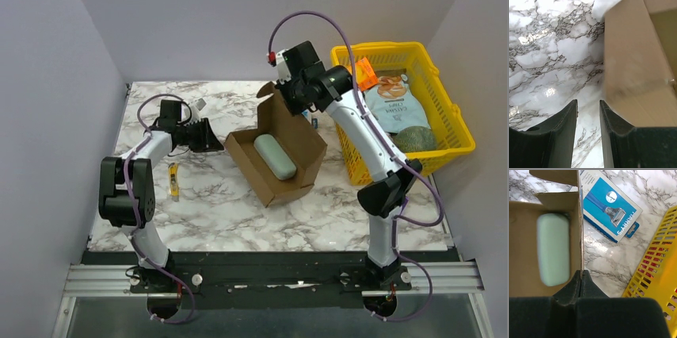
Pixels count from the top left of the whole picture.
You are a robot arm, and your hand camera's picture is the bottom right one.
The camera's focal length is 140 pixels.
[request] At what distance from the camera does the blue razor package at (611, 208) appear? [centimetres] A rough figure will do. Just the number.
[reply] 38
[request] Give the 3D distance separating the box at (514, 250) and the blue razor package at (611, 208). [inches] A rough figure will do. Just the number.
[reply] 11
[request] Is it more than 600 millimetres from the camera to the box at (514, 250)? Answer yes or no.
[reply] No.
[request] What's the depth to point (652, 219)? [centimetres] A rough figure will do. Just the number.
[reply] 43
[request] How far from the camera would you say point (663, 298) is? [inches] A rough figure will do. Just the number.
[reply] 11
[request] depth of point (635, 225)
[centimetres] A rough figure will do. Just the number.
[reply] 40
